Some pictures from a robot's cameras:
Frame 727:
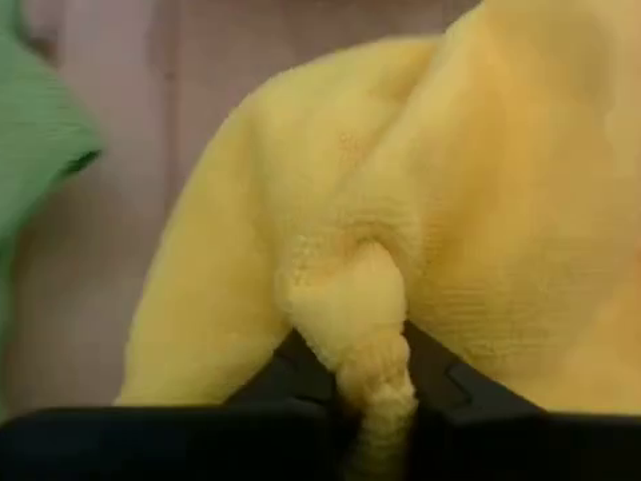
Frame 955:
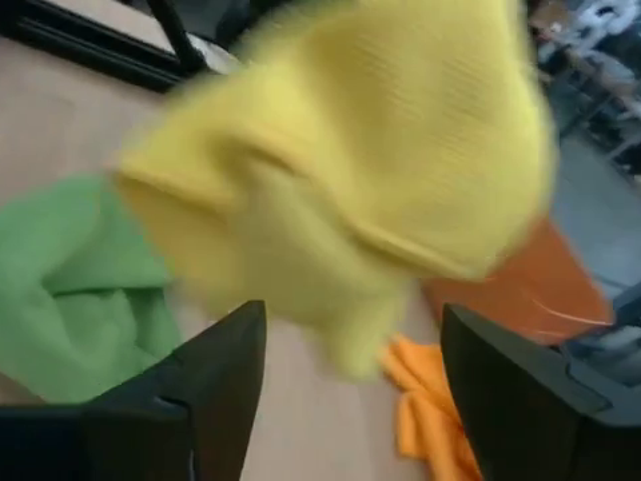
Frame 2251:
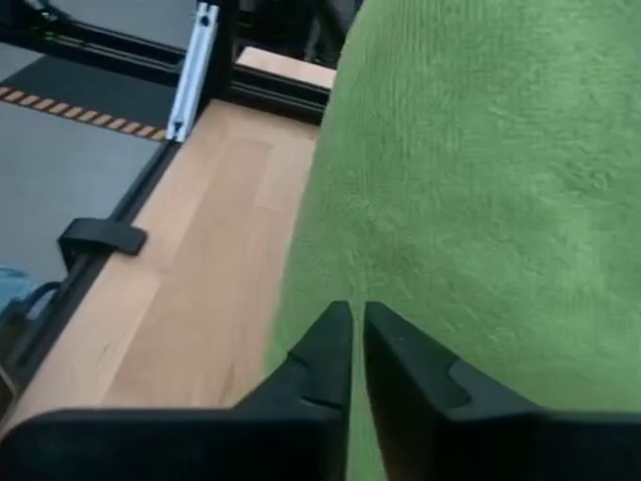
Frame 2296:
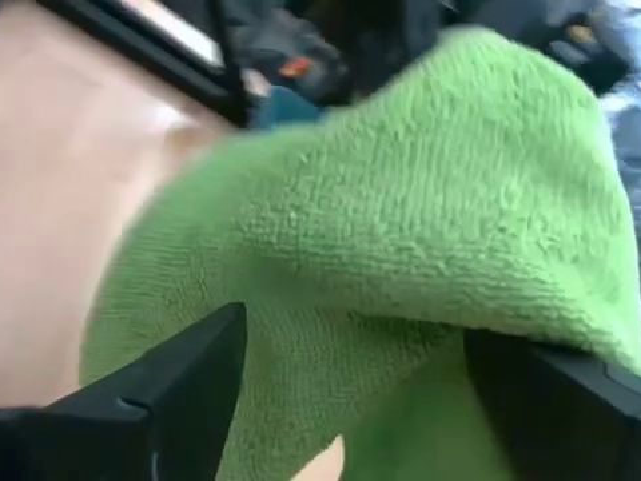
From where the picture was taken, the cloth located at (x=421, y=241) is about 8.3 cm away.
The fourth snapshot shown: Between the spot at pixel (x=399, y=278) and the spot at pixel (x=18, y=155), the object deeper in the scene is the spot at pixel (x=18, y=155).
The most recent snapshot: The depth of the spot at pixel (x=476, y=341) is 9.7 cm.
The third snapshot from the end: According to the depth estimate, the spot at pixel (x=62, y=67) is 45.6 cm from the camera.
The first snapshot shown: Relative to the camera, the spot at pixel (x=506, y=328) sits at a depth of 9.9 cm.
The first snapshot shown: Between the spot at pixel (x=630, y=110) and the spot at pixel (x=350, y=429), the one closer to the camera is the spot at pixel (x=350, y=429).
